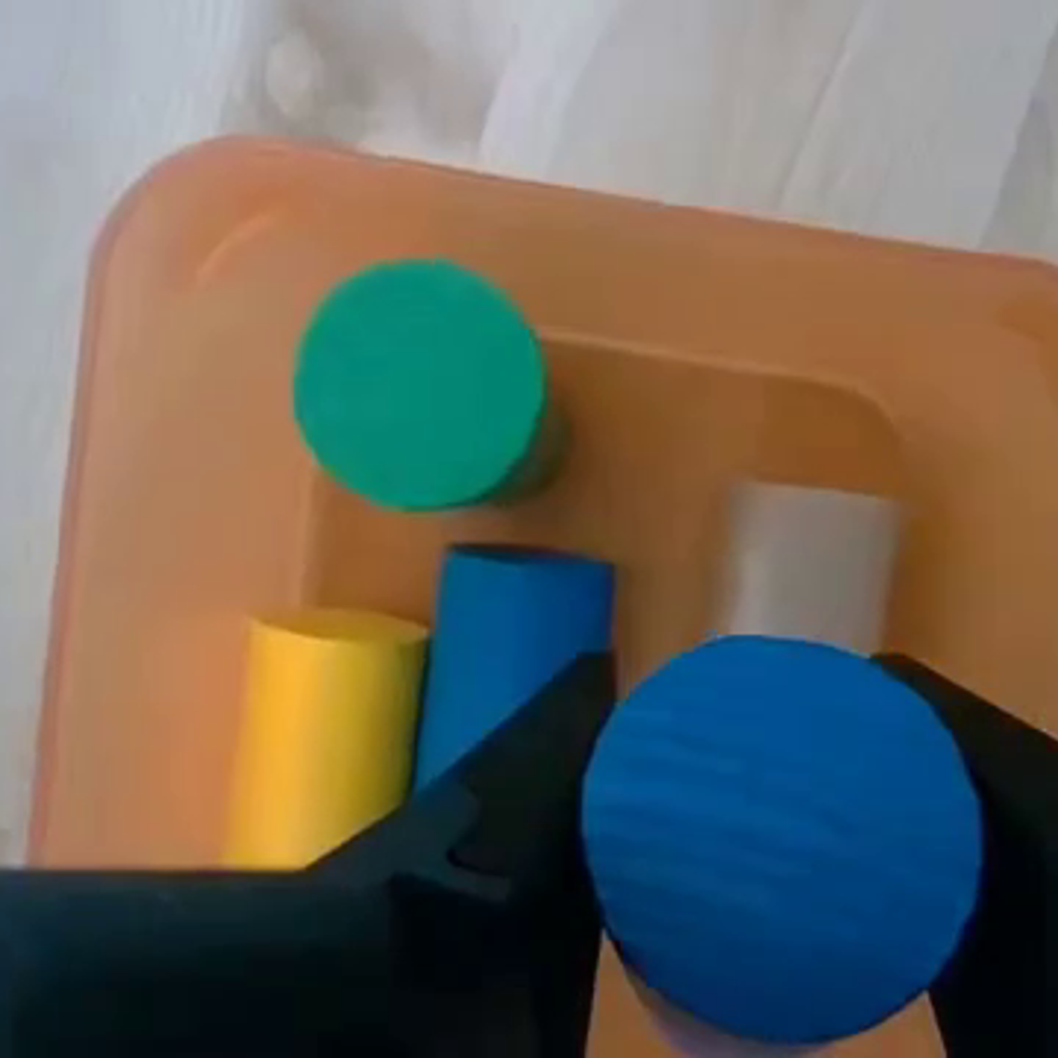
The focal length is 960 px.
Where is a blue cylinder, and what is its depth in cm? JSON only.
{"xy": [780, 839], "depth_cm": 6.9}
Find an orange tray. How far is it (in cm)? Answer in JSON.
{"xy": [151, 530], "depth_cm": 17.5}
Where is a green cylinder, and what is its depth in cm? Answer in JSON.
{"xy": [418, 383], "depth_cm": 11.4}
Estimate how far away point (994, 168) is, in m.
0.177
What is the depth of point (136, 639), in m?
0.176
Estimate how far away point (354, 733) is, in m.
0.138
